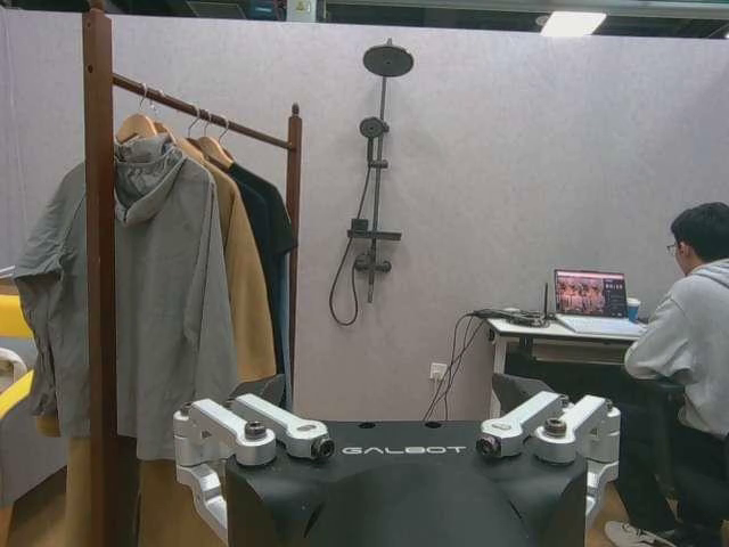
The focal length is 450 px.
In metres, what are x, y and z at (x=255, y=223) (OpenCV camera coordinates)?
(-0.267, -0.135, 1.078)

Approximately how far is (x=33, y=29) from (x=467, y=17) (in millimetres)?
4403

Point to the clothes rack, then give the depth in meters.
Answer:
(98, 286), 0.904 meters

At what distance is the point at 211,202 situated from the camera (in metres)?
0.909

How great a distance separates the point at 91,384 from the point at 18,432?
771mm

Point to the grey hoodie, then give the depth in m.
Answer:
(160, 308), 0.937 m

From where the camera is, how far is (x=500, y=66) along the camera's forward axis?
2288 mm

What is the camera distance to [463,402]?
2428 mm

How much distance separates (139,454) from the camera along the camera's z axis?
95.6cm

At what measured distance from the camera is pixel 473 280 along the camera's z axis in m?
2.401

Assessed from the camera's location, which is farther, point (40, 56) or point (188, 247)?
point (40, 56)

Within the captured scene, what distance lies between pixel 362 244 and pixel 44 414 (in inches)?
63.67

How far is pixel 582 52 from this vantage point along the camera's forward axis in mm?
2262

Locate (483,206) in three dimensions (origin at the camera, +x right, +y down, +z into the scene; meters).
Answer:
(0.614, -0.385, 2.361)

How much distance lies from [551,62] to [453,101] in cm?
53.2

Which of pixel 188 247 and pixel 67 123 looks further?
pixel 67 123

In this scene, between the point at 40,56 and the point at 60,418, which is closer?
the point at 60,418

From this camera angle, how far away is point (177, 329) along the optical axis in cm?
95.0

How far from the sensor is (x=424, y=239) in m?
2.391
